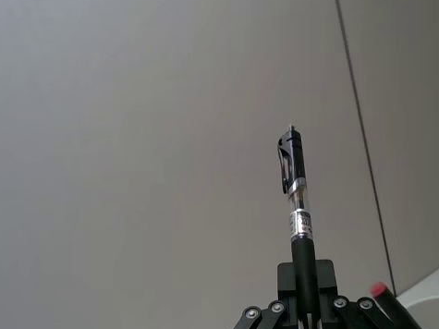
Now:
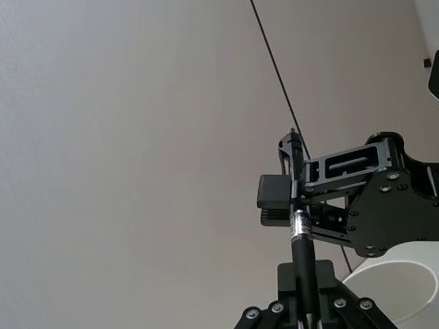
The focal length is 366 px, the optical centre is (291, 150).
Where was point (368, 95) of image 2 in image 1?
[437, 122]
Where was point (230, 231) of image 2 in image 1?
[288, 237]
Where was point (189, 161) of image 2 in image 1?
[261, 163]
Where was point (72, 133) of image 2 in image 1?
[163, 122]
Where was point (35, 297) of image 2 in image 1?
[112, 269]
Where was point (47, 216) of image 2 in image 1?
[132, 196]
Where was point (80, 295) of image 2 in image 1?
[149, 275]
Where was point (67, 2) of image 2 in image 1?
[176, 1]
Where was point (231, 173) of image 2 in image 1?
hidden
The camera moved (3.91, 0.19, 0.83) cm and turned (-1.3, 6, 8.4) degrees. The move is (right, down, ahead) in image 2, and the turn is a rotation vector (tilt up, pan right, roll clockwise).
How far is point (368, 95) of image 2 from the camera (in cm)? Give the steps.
Same point in image 1: (437, 122)
Lens distortion: small
Corrected for the turn = (437, 122) rotated by (1.3, -6, -8.4) degrees = (389, 97)
Shift in x = 389 - 368 = 21 px
Pixels from centre = 389 - 291 = 98 px
Depth = (focal length * move right - pixels from centre * move ahead) / shift = (366 * 3.91 - 98 * 0.83) / 21 = (1431.06 - 81.34) / 21 = 1349.72 / 21 = 64.3 cm
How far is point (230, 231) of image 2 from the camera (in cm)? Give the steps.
Same point in image 1: (288, 237)
Lens distortion: small
Corrected for the turn = (288, 237) rotated by (1.3, -6, -8.4) degrees = (262, 231)
Shift in x = 262 - 230 = 32 px
Pixels from centre = 262 - 291 = -29 px
Depth = (focal length * move right - pixels from centre * move ahead) / shift = (366 * 3.91 - (-29) * 0.83) / 32 = (1431.06 - (-24.07)) / 32 = 1455.13 / 32 = 45.5 cm
